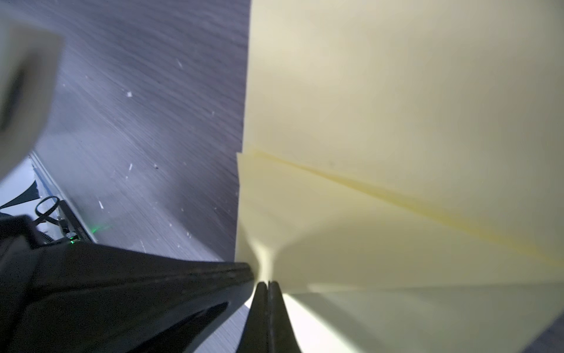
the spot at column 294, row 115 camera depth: 71 mm
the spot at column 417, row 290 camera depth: 63 mm
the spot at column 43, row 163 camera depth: 386 mm
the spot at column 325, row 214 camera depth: 75 mm
